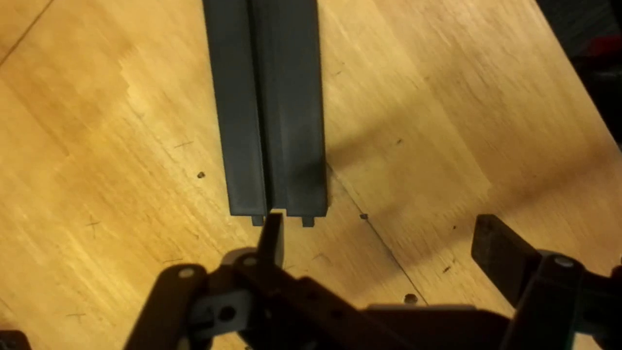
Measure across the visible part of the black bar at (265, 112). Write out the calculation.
Physical size: about 6.3 cm
Opposite edges: (217, 115), (323, 109)
Size in the image = sqrt((323 - 217)^2 + (115 - 109)^2) = 106 px
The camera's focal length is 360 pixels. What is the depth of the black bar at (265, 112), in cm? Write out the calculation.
Depth = focal length * physical size / size in the image = 360 * 6.3 / 106 = 21.4 cm
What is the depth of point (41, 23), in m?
0.229
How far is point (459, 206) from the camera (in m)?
0.222
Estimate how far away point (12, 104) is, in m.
0.249
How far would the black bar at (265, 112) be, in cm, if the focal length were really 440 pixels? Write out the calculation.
Depth = focal length * physical size / size in the image = 440 * 6.3 / 106 = 26.2 cm
